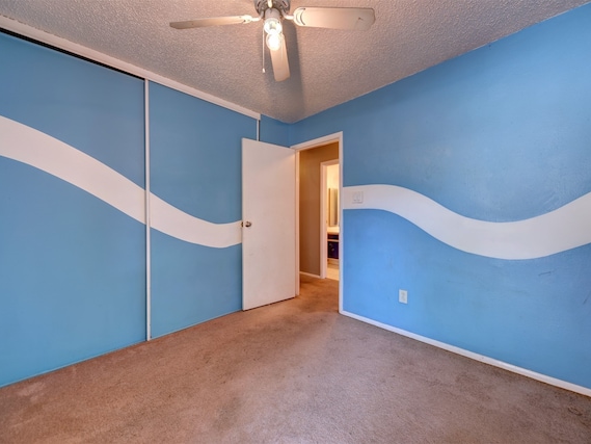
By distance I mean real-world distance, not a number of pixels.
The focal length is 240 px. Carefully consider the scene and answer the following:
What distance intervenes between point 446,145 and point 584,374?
1778 millimetres

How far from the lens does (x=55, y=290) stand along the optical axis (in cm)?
174

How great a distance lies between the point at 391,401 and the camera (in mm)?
1472

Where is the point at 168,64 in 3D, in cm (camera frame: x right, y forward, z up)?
(-107, 204, 133)

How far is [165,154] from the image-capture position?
2.28m

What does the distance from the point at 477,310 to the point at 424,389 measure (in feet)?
2.59

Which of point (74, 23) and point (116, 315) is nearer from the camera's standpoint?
point (74, 23)

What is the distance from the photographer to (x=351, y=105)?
269 centimetres

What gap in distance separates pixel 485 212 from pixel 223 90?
2600mm

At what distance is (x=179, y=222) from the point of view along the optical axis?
238 cm

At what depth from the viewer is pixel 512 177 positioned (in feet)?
5.81

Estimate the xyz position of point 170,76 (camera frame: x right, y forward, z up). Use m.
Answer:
(-1.14, 2.21, 1.33)

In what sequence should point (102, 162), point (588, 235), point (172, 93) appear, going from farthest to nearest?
point (172, 93), point (102, 162), point (588, 235)

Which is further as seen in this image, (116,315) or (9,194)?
(116,315)

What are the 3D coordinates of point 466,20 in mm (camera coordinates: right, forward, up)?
(1131, 1612, 1331)

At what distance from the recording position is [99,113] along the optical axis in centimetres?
191

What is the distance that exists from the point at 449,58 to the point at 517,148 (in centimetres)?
92

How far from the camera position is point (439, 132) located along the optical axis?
210cm

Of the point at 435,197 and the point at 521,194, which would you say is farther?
the point at 435,197

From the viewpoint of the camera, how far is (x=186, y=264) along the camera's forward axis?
7.95 feet

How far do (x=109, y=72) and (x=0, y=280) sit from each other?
1.70 m

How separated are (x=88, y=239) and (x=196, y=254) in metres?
0.89

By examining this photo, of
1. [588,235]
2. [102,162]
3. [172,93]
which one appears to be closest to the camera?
[588,235]
